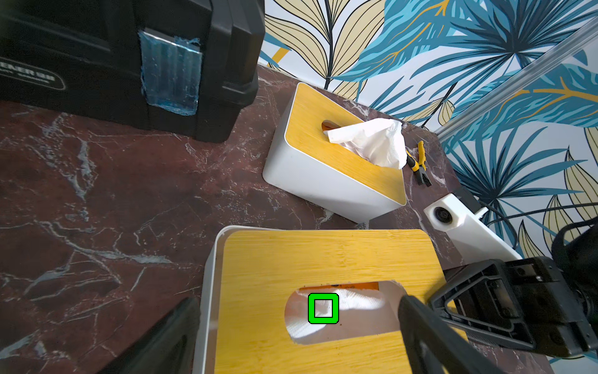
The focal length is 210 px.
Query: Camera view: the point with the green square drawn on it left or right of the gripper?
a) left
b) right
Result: b
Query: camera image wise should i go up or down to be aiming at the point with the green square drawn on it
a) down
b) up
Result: a
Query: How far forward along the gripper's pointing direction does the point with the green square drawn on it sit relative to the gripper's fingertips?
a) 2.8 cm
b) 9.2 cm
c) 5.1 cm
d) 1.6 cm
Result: c
